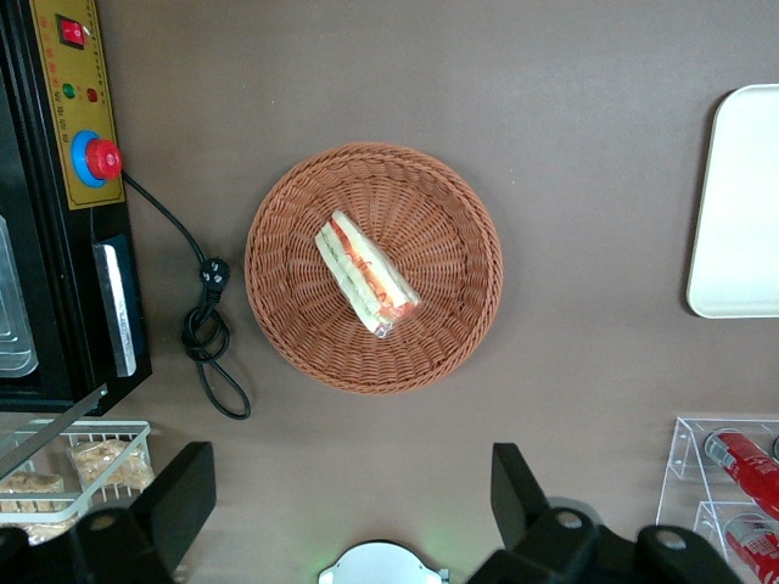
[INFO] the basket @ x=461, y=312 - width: 29 centimeters
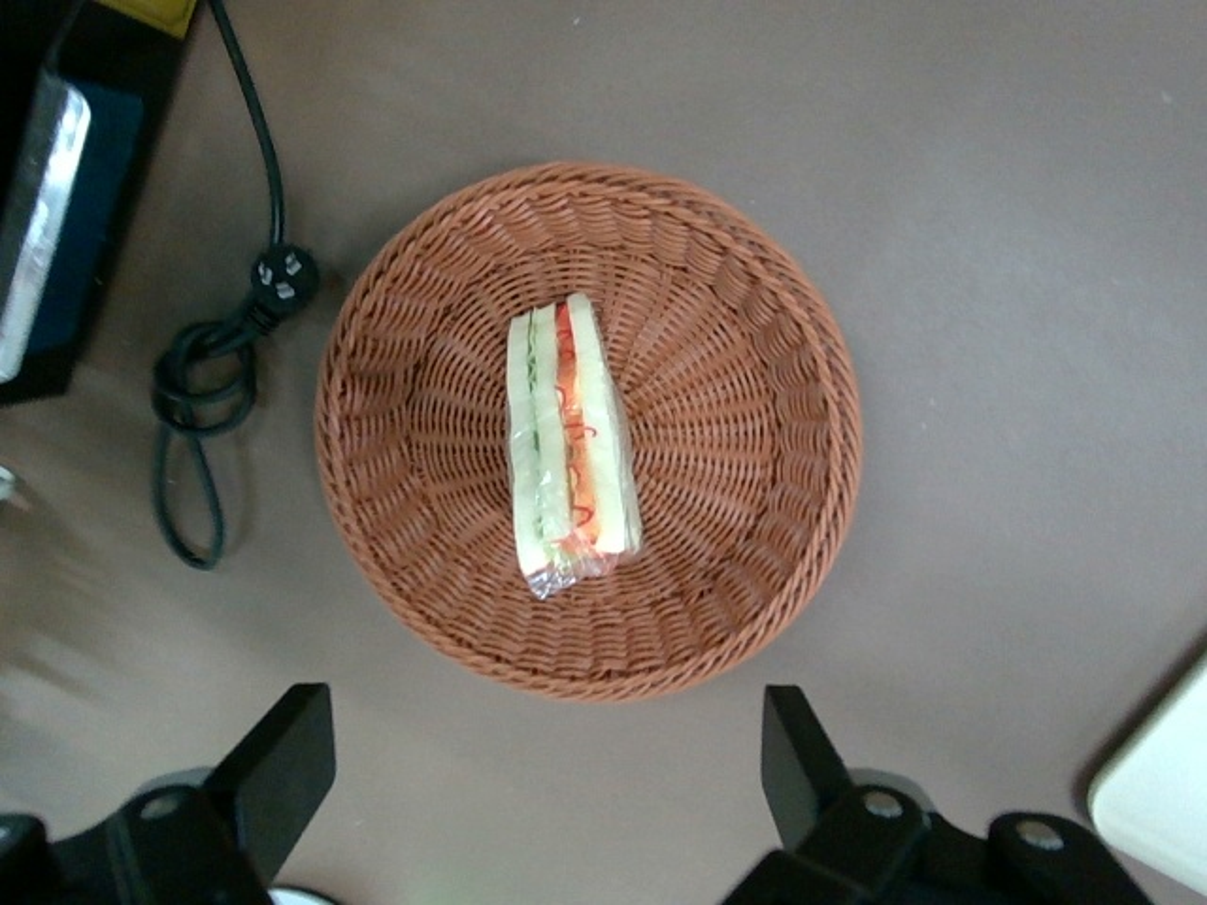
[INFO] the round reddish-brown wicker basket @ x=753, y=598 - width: 29 centimeters
